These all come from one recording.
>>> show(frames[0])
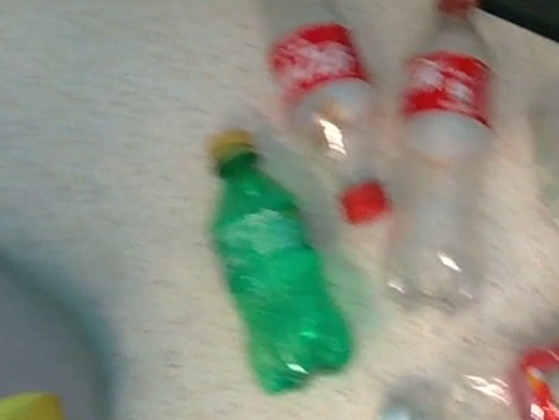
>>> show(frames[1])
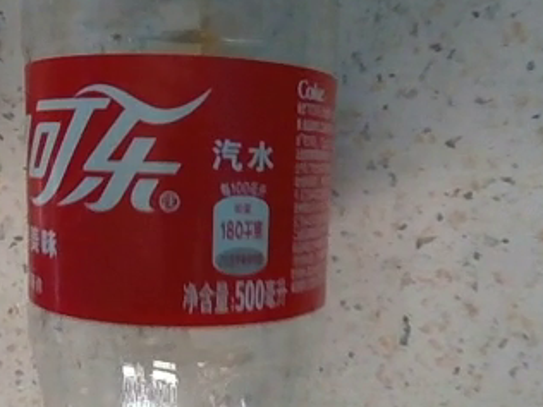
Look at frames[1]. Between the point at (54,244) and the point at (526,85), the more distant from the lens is the point at (526,85).
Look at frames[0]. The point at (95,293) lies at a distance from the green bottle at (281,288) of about 13 centimeters.
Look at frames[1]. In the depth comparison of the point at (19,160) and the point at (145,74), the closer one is the point at (145,74).
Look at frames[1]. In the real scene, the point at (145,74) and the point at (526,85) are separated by 11 centimeters, point to point.
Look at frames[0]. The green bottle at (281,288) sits 37 centimeters from the camera.
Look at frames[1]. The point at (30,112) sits 12 centimeters from the camera.
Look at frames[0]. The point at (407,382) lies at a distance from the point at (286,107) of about 19 centimeters.
